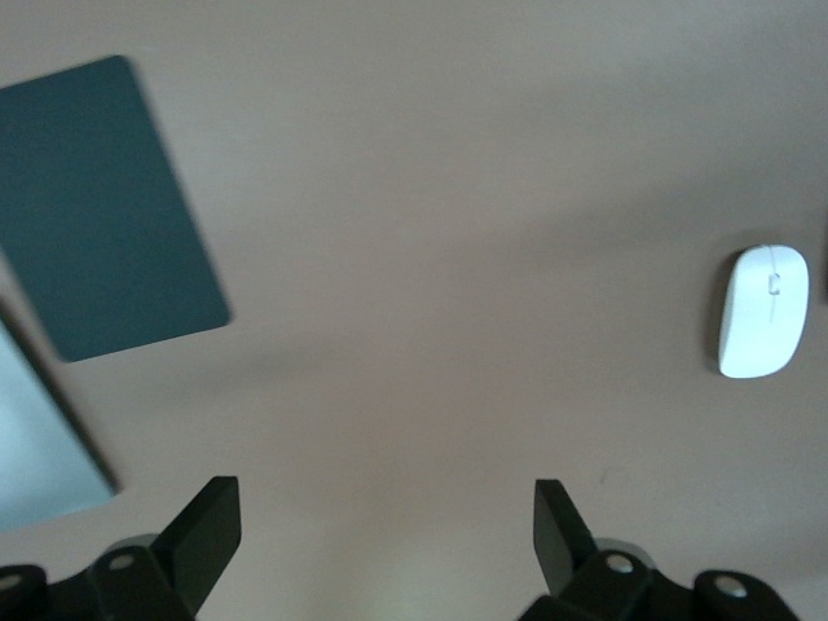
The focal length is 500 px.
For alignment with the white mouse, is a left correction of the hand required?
No
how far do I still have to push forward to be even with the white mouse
Approx. 225 mm.
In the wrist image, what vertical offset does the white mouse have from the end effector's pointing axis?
A correction of 52 mm up.
